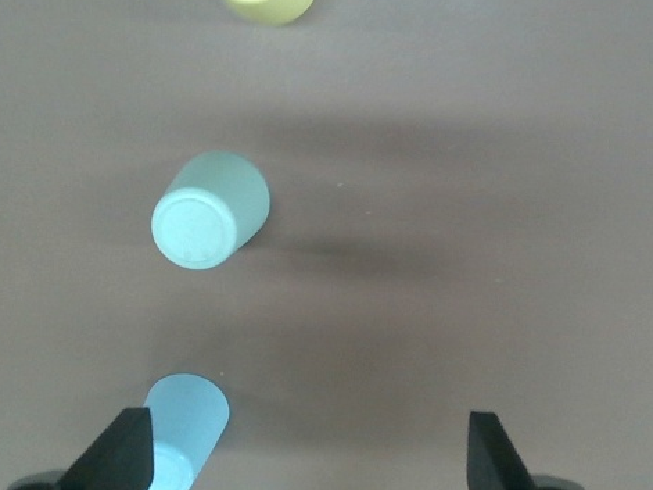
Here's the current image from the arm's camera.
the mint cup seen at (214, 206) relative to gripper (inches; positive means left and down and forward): 3.0, -2.1, 7.5
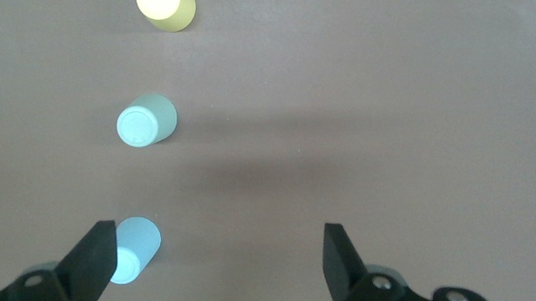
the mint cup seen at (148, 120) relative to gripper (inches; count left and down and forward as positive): 4.6, 0.0, 12.2
